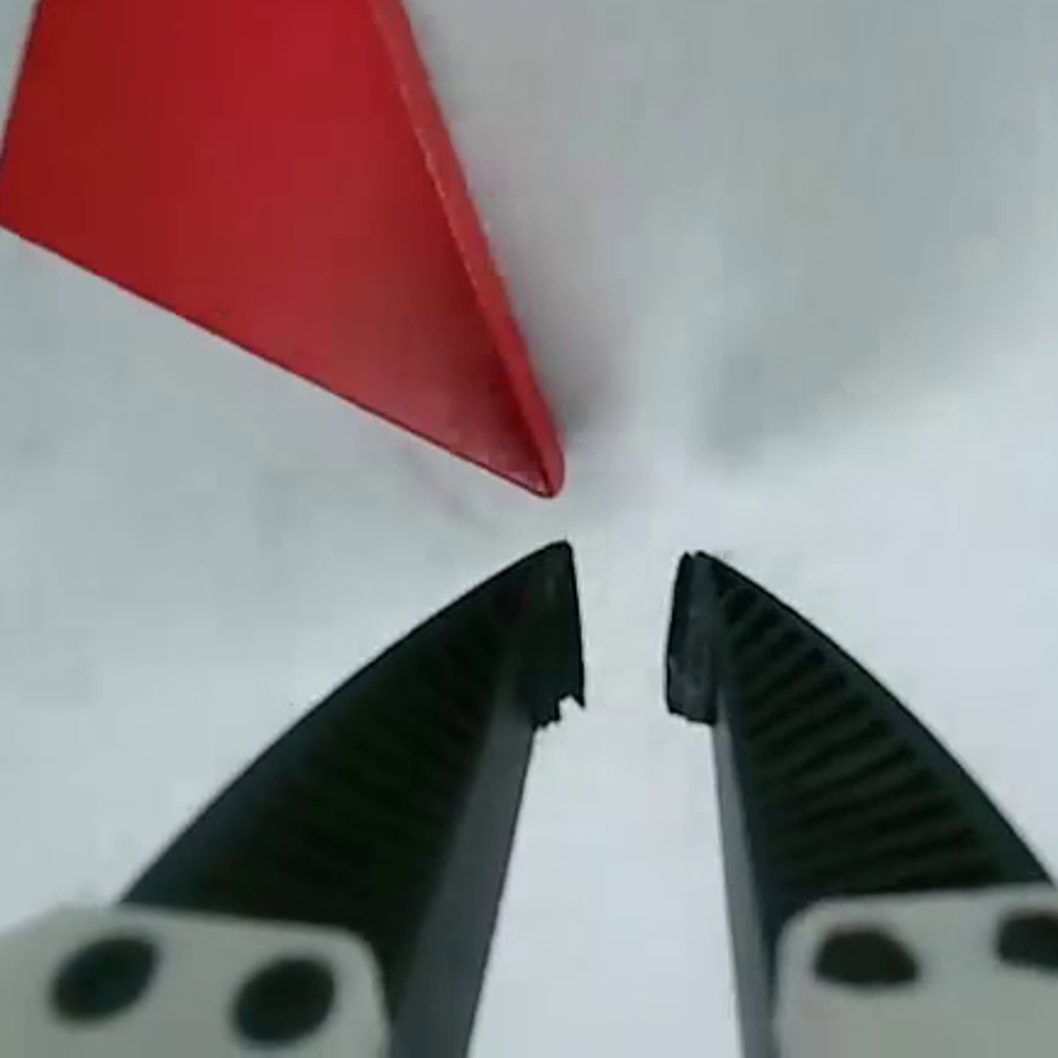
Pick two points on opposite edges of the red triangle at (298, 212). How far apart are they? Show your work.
True span ≈ 4.5 cm
Edge pixels: (234, 342), (404, 3)
Span in the image = sqrt((404 - 234)^2 + (342 - 3)^2) = 379 px
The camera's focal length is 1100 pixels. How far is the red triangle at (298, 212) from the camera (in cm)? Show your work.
Depth = focal length * true span / span in the image = 1100 * 4.5 / 379 = 13.1 cm
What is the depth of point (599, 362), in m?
0.144
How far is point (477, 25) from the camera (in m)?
0.129
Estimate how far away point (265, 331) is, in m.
0.134
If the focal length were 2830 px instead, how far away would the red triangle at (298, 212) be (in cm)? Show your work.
Depth = focal length * true span / span in the image = 2830 * 4.5 / 379 = 33.6 cm
